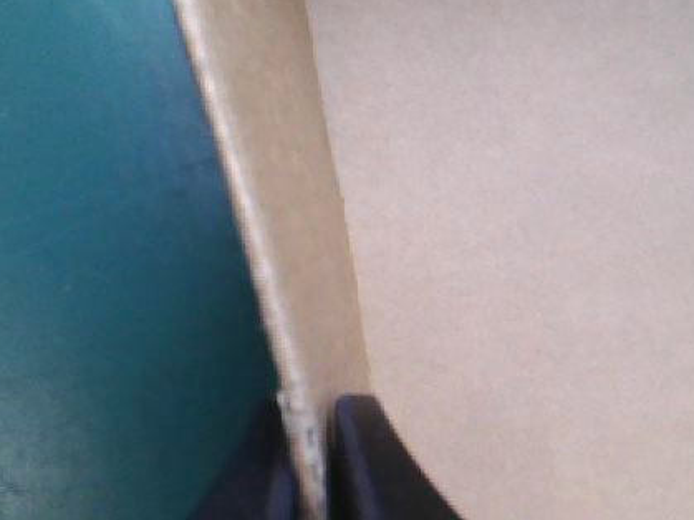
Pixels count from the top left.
Operator: What's the camera depth reading for the spot at pixel (x=471, y=356), in cm? Reply in plain English.
Robot: About 18.8 cm.
Operator: Estimate depth: the spot at pixel (x=565, y=469). In cm, please. Reply in plain English.
Robot: Close to 18.9 cm.
Operator: How far apart, point to point, are the spot at pixel (x=686, y=229) and the spot at pixel (x=658, y=300), in cm? Reply in plain English.
Robot: Roughly 1.7 cm.
Operator: Distance of the spot at pixel (x=658, y=300) from the lens, in cm? Reply in plain English.
Robot: Maybe 18.8 cm.
Operator: Where along the depth axis is the spot at pixel (x=454, y=134), counting from the camera, in cm? Reply in plain English.
Robot: Roughly 18.6 cm.
Operator: distance camera the spot at pixel (x=686, y=229)
In cm, please. Reply in plain English.
Robot: Around 18.7 cm.
